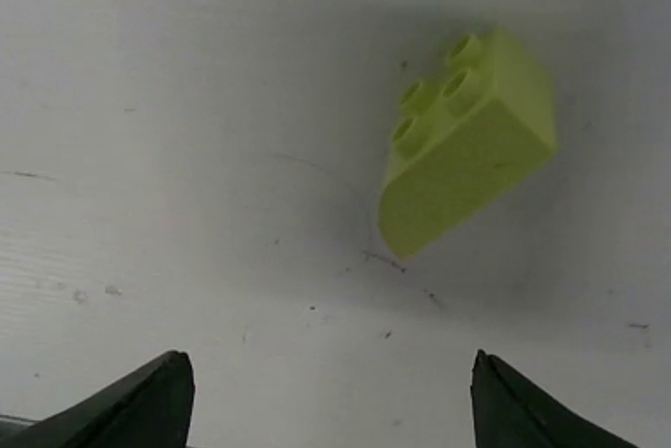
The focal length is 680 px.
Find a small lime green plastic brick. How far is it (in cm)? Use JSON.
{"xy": [476, 130], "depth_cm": 13.9}
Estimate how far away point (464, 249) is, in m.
0.205
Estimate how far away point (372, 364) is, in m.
0.254
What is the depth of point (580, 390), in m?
0.247
